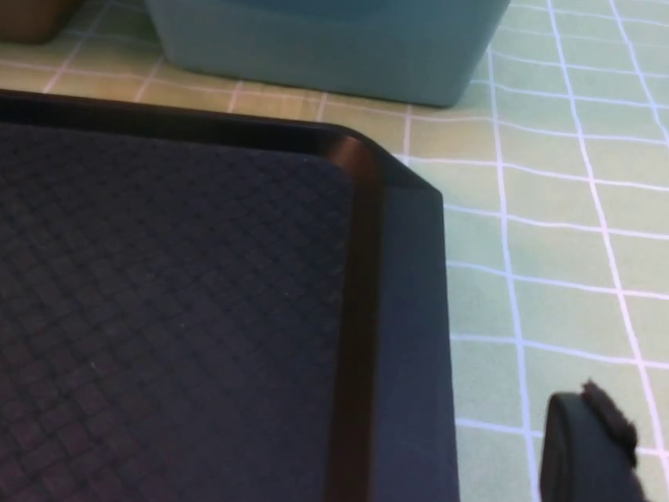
Query: how far away is the spot at (540, 226) from the spot at (472, 375)
[inches] Round it.
Result: 4 inches
Query: So which is further, the spot at (540, 226) or the spot at (100, 400)?
a) the spot at (540, 226)
b) the spot at (100, 400)
Result: a) the spot at (540, 226)
Query: how far away is the spot at (267, 119) from the camera in this shot
a) 14 inches
b) 7 inches
Result: a) 14 inches
Query: From this vantage point, how far off is the spot at (338, 314)?
a) 11 inches
b) 24 inches
c) 5 inches
Result: a) 11 inches
